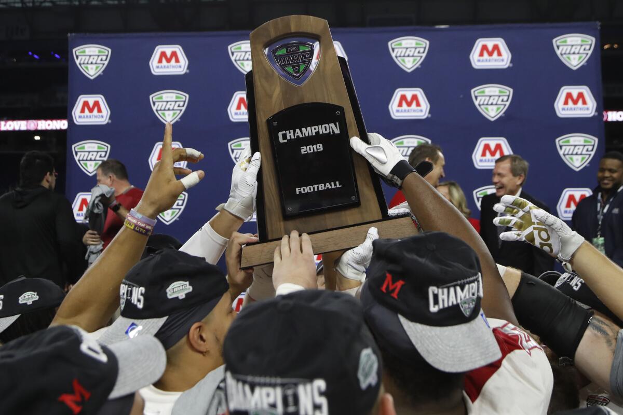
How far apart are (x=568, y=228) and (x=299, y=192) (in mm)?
796

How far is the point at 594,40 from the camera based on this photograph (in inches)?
182

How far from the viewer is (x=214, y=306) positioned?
54.0 inches

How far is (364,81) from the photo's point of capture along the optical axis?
15.3ft

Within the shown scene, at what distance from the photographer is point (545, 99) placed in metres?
4.60

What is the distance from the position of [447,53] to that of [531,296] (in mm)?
3448

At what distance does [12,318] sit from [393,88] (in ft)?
11.3

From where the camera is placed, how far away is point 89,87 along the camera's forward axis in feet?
15.4

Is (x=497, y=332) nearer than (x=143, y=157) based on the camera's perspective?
Yes

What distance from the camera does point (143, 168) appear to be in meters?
4.63

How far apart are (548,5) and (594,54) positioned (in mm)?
6384

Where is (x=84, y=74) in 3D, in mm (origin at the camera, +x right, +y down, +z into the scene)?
(-1804, -1060, 4723)

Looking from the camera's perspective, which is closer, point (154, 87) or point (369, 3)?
point (154, 87)

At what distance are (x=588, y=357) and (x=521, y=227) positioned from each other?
44cm

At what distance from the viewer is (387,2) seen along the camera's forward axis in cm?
1082

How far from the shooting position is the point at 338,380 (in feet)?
2.40

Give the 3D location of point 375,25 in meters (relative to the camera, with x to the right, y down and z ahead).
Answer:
(1.16, -3.31, 10.75)

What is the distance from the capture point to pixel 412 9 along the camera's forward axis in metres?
10.6

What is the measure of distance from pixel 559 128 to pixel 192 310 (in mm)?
3983

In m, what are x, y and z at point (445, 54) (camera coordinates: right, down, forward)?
(1.05, -1.20, 4.64)

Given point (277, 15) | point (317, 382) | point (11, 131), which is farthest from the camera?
point (11, 131)

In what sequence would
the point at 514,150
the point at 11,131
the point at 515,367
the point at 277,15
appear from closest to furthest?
the point at 515,367
the point at 514,150
the point at 277,15
the point at 11,131
